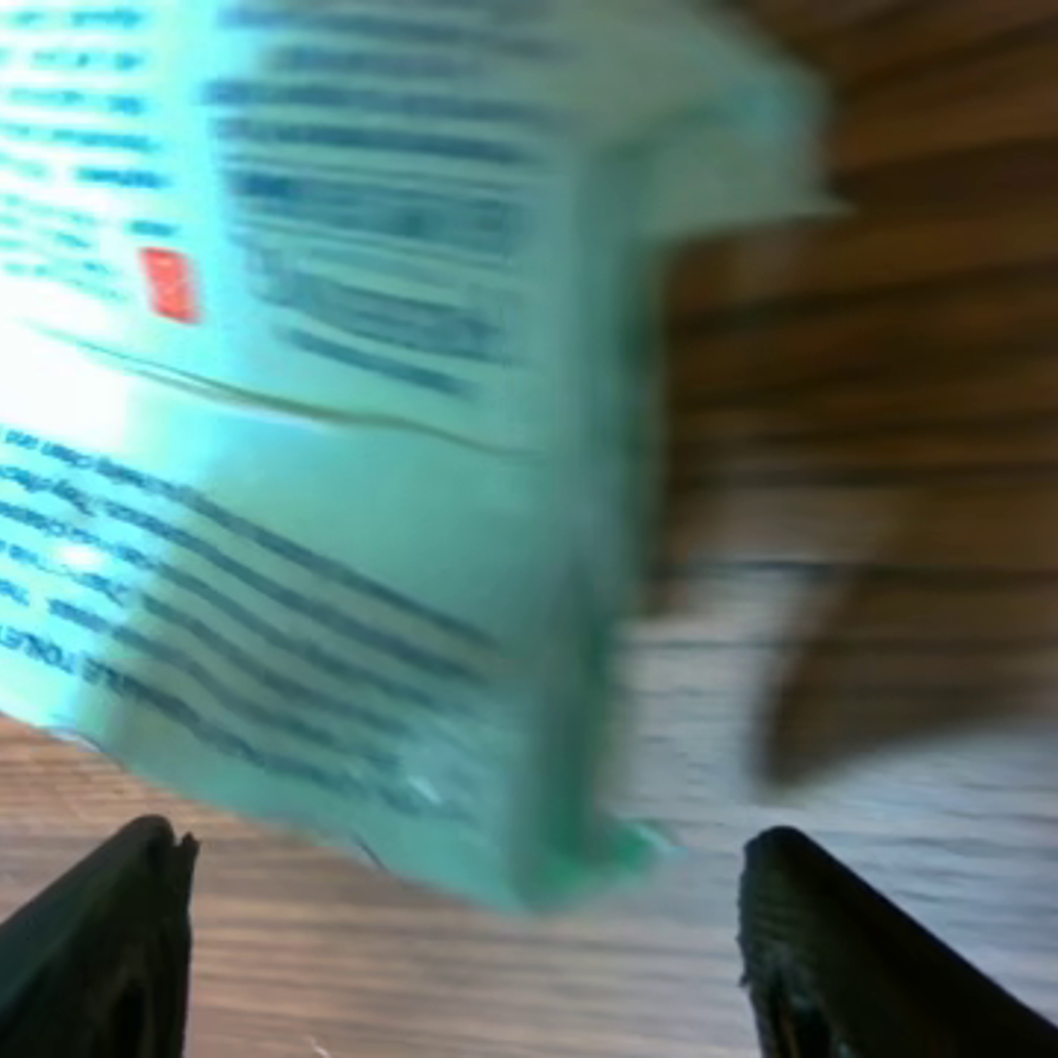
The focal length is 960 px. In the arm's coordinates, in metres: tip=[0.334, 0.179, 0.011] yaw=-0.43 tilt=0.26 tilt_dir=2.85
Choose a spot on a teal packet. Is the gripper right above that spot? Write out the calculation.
Teal packet: at (227, 436)
Going straight down, the gripper lands at: (535, 747)
Offset right in the image ≈ -0.028 m
Offset up in the image ≈ 0.041 m
Image right, in the arm's axes = (cos(yaw), sin(yaw)) = (cos(-0.43), sin(-0.43)) = (0.909, -0.417)
Image up, in the arm's axes = (-sin(yaw), cos(yaw)) = (0.417, 0.909)
Move = offset right · image right + offset up · image up = -0.028 · (0.909, -0.417) + 0.041 · (0.417, 0.909) = (-0.008, 0.049) m
New position = tip + move = (0.334, 0.179) + (-0.008, 0.049) = (0.326, 0.228) m
Distance to move = √((-0.008)² + 0.049²) = 0.050 m
Lined up (within 0.02 m)? 0.050 ≥ 0.02, so no
